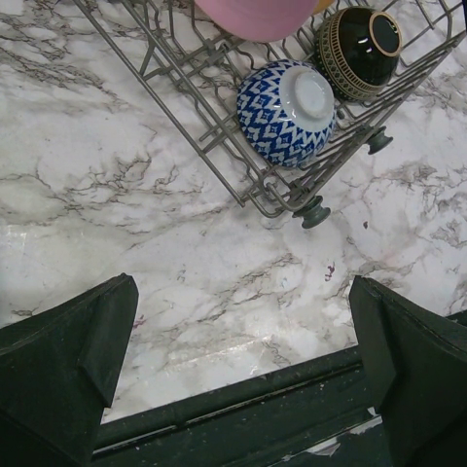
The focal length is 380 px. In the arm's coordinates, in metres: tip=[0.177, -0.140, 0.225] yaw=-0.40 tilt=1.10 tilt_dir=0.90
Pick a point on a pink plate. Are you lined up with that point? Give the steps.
Pink plate: pixel (255, 19)
Going straight down, the gripper lands at: (137, 294)
Gap right in the picture ≈ 0.076 m
Gap up in the picture ≈ 0.248 m
Picture right, in the arm's axes = (cos(yaw), sin(yaw)) = (cos(-0.40), sin(-0.40)) = (0.921, -0.389)
Picture up, in the arm's axes = (-sin(yaw), cos(yaw)) = (0.389, 0.921)
Move = gap right · picture right + gap up · picture up = 0.076 · (0.921, -0.389) + 0.248 · (0.389, 0.921) = (0.166, 0.199) m
Goal = tip + move = (0.177, -0.140) + (0.166, 0.199) = (0.343, 0.059) m
Length of the move = √(0.166² + 0.199²) = 0.259 m
Lined up (within 0.02 m)? 0.259 ≥ 0.02, so no
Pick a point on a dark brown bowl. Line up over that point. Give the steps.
Dark brown bowl: pixel (359, 39)
Going straight down, the gripper lands at: (137, 294)
Gap right in the picture ≈ 0.212 m
Gap up in the picture ≈ 0.284 m
Picture right, in the arm's axes = (cos(yaw), sin(yaw)) = (cos(-0.40), sin(-0.40)) = (0.921, -0.389)
Picture up, in the arm's axes = (-sin(yaw), cos(yaw)) = (0.389, 0.921)
Move = gap right · picture right + gap up · picture up = 0.212 · (0.921, -0.389) + 0.284 · (0.389, 0.921) = (0.306, 0.179) m
Goal = tip + move = (0.177, -0.140) + (0.306, 0.179) = (0.483, 0.039) m
Length of the move = √(0.306² + 0.179²) = 0.355 m
Lined up already (within 0.02 m)? 0.355 ≥ 0.02, so no
